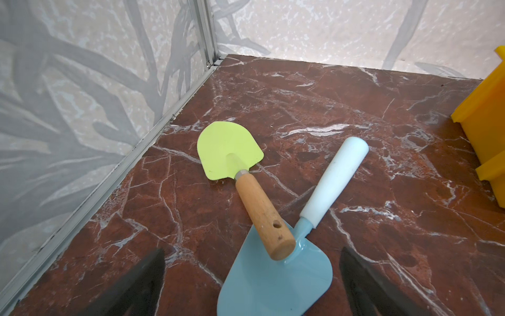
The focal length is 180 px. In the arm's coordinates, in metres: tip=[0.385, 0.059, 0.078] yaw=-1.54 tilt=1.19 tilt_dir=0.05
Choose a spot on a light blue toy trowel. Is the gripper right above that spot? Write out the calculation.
Light blue toy trowel: pixel (267, 286)
Where the gripper would land: (254, 275)
Offset right in the image ~ 0.009 m
Offset up in the image ~ -0.006 m
Image right, in the arm's axes = (cos(yaw), sin(yaw)) = (cos(-1.54), sin(-1.54)) = (0.031, -1.000)
Image up, in the arm's axes = (-sin(yaw), cos(yaw)) = (1.000, 0.031)
Move = offset right * image right + offset up * image up = 0.009 * (0.031, -1.000) + (-0.006) * (1.000, 0.031) = (-0.006, -0.009) m
Target = tip + move = (0.385, 0.059) + (-0.006, -0.009) = (0.379, 0.050) m
Length of the move = sqrt((-0.006)**2 + (-0.009)**2) = 0.011 m
Lined up (within 0.02 m)? 0.011 < 0.02, so yes
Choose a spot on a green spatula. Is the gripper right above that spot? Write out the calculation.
Green spatula: pixel (228, 149)
Where the gripper would land: (254, 275)
Offset right in the image ~ -0.030 m
Offset up in the image ~ 0.130 m
Image right, in the arm's axes = (cos(yaw), sin(yaw)) = (cos(-1.54), sin(-1.54)) = (0.031, -1.000)
Image up, in the arm's axes = (-sin(yaw), cos(yaw)) = (1.000, 0.031)
Move = offset right * image right + offset up * image up = -0.030 * (0.031, -1.000) + 0.130 * (1.000, 0.031) = (0.129, 0.034) m
Target = tip + move = (0.385, 0.059) + (0.129, 0.034) = (0.514, 0.093) m
Length of the move = sqrt(0.129**2 + 0.034**2) = 0.133 m
Lined up (within 0.02 m)? 0.133 >= 0.02, so no
